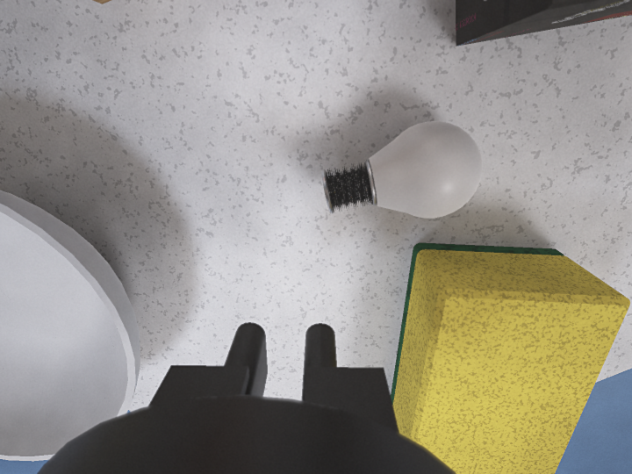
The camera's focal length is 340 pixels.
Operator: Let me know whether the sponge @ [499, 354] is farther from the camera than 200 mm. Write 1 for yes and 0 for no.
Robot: 0
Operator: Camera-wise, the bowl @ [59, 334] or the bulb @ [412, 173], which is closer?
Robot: Should be the bulb.
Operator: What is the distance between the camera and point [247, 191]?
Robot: It's about 14.2 cm away.
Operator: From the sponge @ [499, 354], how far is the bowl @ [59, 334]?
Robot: Straight line: 19.8 cm.
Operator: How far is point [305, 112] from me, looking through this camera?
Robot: Looks like 13.0 cm.
